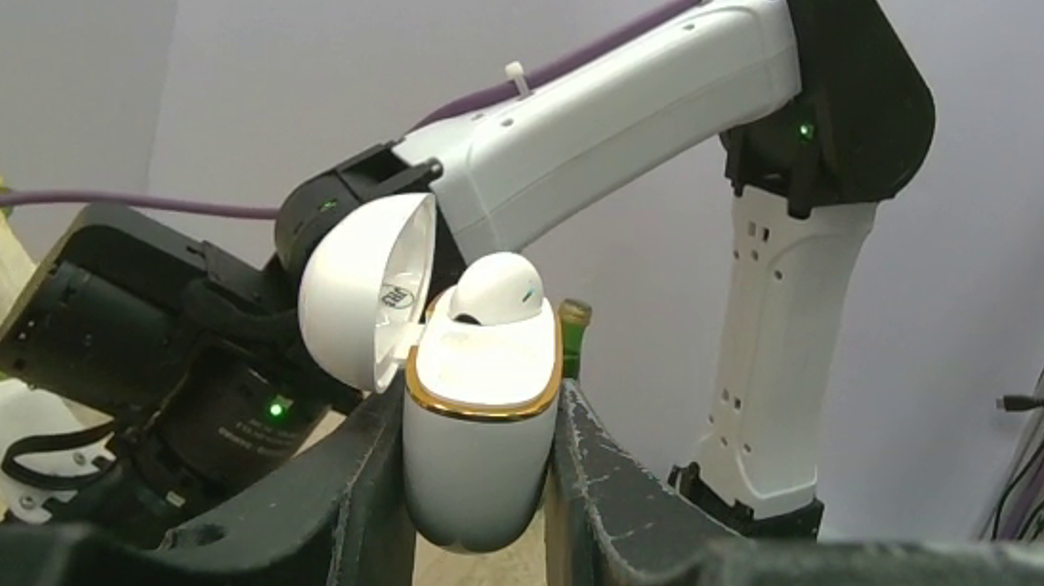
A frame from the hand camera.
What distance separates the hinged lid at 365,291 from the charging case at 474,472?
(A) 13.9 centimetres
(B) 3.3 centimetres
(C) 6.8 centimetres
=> B
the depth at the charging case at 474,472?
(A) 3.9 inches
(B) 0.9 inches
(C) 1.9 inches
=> A
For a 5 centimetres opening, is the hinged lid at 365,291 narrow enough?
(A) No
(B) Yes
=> B
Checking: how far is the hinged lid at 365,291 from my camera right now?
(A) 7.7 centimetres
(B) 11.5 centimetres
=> B
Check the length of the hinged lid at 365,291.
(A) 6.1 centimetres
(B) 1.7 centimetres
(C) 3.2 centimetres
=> C
